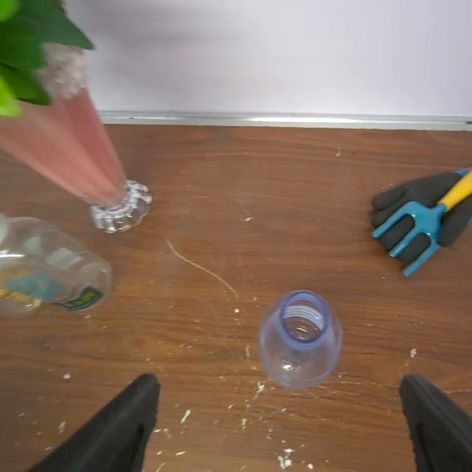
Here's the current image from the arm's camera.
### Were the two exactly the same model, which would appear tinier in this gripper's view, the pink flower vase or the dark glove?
The dark glove

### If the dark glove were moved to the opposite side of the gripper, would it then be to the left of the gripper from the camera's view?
Yes

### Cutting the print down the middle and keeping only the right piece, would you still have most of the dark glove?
Yes

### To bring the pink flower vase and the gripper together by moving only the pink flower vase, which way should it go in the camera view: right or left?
Right

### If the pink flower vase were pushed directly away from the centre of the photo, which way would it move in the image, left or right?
Left

